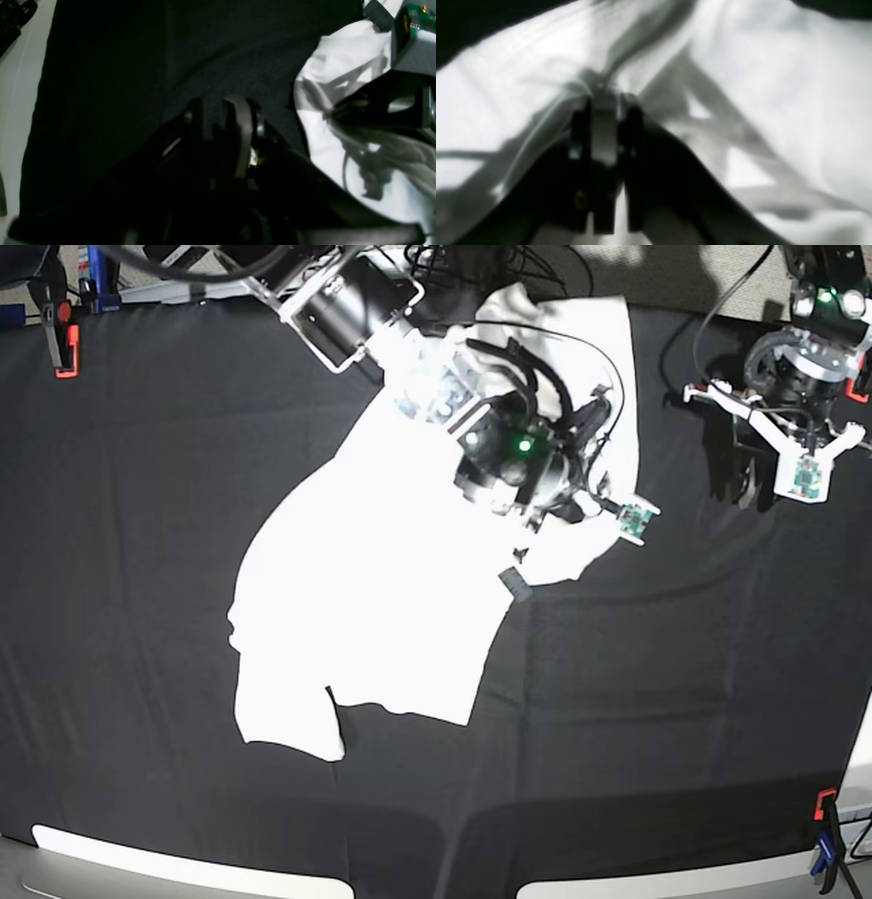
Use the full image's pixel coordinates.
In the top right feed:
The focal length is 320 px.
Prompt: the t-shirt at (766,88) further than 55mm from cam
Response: yes

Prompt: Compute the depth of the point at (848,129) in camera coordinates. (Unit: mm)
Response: 126mm

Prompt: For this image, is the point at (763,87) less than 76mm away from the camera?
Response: no

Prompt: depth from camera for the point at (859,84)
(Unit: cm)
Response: 12.7cm

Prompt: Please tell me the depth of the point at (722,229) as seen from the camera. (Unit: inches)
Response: 2.5in

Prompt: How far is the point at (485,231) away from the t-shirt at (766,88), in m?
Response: 0.099m

